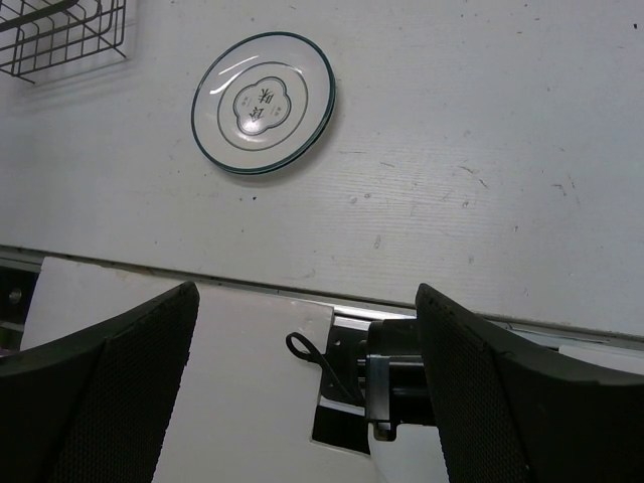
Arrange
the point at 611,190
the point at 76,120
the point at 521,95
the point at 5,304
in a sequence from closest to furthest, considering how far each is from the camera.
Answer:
the point at 611,190 < the point at 521,95 < the point at 5,304 < the point at 76,120

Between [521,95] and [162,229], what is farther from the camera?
[162,229]

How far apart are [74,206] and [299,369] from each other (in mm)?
391

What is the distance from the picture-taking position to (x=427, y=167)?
1.335 feet

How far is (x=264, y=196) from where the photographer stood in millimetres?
455

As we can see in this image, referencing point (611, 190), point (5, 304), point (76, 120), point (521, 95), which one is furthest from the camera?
point (76, 120)

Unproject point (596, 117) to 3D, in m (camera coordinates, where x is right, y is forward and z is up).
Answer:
(0.259, 0.369, 0.123)

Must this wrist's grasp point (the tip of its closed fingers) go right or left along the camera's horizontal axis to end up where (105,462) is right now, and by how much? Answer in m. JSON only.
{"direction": "left", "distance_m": 0.041}

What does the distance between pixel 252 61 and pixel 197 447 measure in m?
0.449

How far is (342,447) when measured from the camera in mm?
372

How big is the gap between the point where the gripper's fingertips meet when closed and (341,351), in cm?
25.5

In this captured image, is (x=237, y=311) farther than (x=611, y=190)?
Yes

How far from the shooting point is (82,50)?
601 mm

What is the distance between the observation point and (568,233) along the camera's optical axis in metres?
0.356

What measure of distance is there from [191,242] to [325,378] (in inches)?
8.87

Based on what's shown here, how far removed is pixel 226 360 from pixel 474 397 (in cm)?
36.7

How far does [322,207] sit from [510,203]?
0.620 ft

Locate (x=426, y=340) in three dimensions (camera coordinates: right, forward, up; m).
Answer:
(0.035, 0.134, -0.032)

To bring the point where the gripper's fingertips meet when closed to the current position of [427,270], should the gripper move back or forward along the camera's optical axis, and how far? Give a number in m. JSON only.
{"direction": "forward", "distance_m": 0.237}

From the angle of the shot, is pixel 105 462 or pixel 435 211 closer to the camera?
pixel 105 462

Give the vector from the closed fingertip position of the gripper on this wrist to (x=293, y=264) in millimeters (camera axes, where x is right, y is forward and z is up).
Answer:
(-25, 278, -1)

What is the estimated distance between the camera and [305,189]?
44.2 cm

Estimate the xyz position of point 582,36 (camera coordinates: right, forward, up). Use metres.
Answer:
(0.259, 0.388, 0.210)

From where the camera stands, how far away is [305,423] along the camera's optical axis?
1.265ft

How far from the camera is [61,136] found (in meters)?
0.575

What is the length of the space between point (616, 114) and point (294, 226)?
1.084 ft

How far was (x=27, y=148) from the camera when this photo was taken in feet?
1.944
